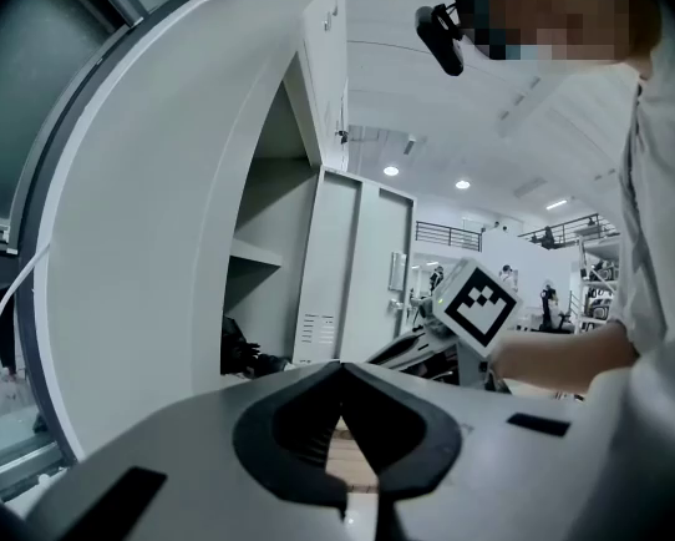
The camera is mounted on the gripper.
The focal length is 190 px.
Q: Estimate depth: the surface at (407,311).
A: 0.47 metres
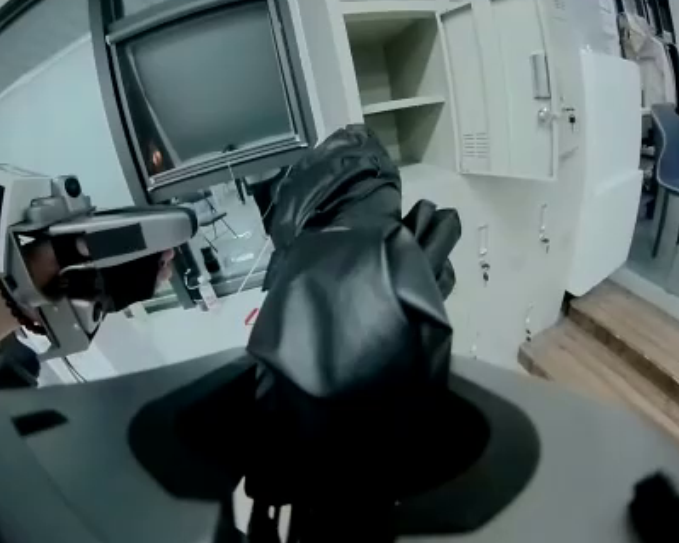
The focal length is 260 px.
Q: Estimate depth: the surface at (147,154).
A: 1.03 metres
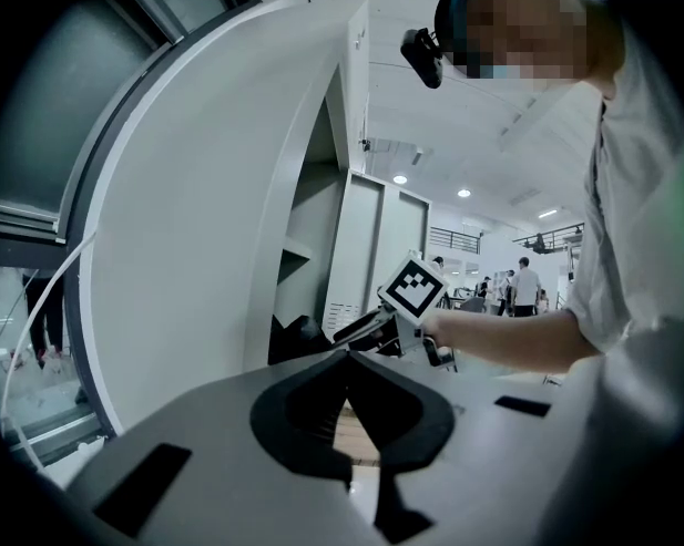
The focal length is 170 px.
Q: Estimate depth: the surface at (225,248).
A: 0.08 metres
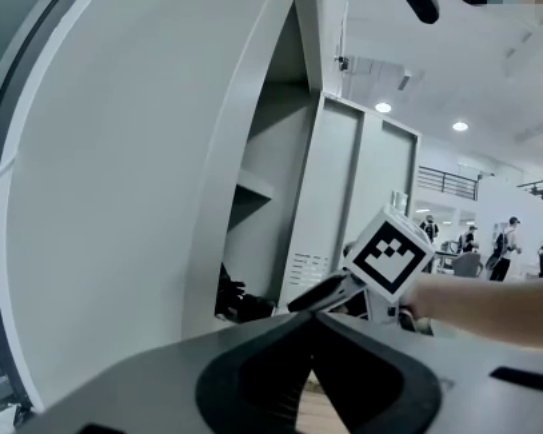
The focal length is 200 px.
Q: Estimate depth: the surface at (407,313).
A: 0.18 metres
